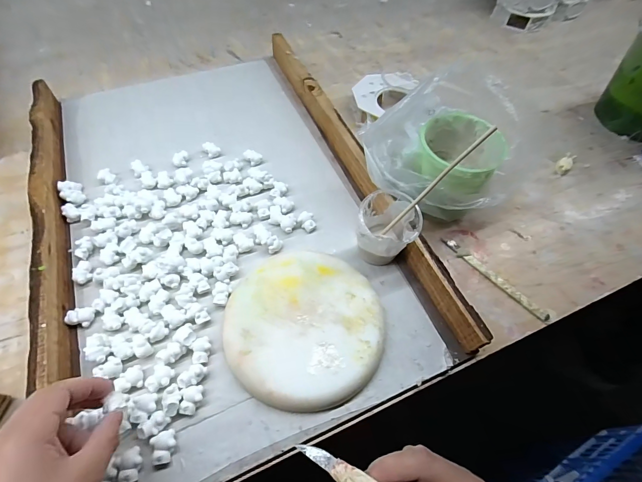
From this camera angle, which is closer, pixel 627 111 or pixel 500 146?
pixel 500 146

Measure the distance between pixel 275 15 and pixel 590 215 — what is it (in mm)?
699

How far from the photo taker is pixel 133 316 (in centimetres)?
35.2

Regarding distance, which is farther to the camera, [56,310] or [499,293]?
[499,293]

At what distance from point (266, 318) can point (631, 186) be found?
55.6 cm

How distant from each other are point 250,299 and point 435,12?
0.776 meters

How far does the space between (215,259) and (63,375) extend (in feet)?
0.564

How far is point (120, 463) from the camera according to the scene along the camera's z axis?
0.920 feet

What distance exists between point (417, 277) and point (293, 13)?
2.160 ft

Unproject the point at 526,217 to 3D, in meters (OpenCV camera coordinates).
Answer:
(0.285, -0.033, 0.472)

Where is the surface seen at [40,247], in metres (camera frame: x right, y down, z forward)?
(-0.294, 0.007, 0.357)

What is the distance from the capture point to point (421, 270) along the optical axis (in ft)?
1.264

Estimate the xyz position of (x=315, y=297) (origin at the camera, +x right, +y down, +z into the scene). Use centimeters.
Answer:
(-0.6, 6.1, 36.4)

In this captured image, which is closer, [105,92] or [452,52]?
[105,92]

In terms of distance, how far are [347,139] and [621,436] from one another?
0.907 meters

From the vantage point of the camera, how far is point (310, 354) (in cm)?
33.1

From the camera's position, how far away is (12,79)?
0.577 metres

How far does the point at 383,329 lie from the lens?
0.356m

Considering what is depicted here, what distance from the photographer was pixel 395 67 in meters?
0.633

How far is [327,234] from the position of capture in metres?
0.430

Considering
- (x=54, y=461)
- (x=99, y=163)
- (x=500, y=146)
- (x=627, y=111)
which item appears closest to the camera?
(x=54, y=461)

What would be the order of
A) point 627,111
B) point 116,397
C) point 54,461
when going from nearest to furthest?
1. point 54,461
2. point 116,397
3. point 627,111

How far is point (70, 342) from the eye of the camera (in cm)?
34.1
